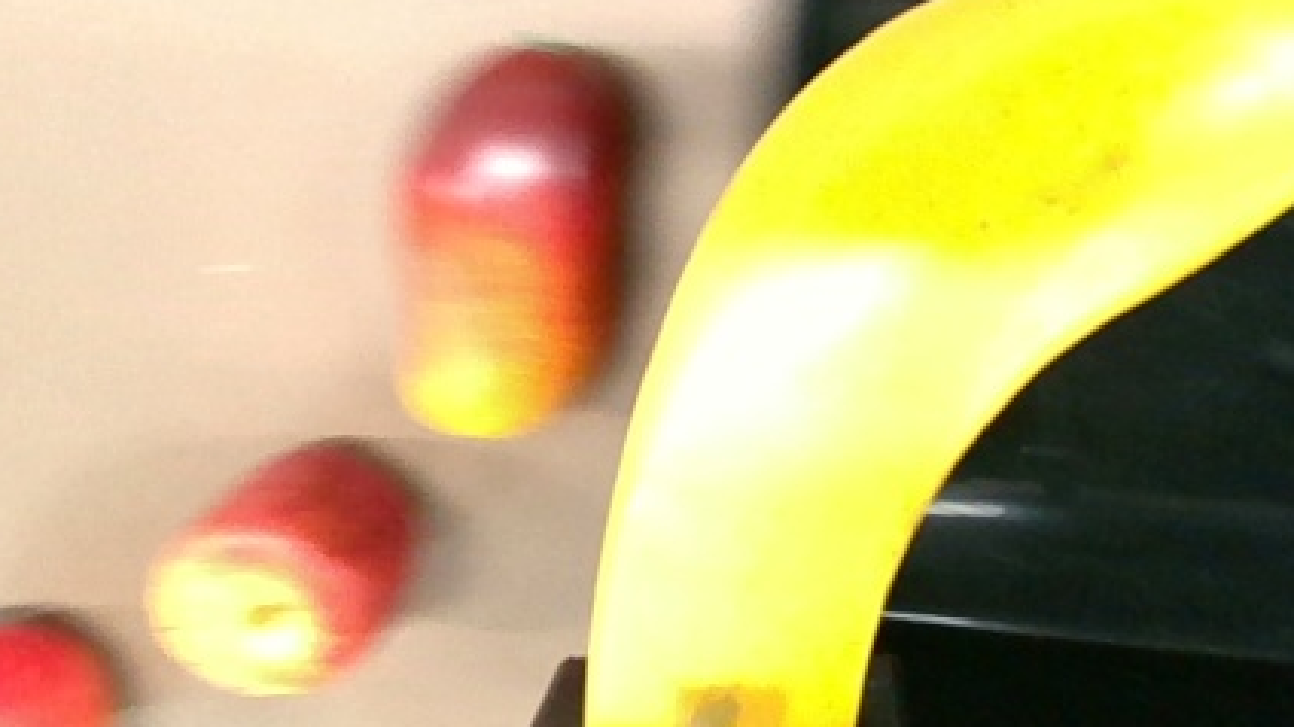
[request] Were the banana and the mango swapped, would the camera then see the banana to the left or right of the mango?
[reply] left
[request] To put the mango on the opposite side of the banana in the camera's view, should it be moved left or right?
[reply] right
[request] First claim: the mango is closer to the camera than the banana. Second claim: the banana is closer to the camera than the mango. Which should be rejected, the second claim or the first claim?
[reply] the first claim
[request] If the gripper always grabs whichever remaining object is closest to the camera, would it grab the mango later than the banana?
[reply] yes
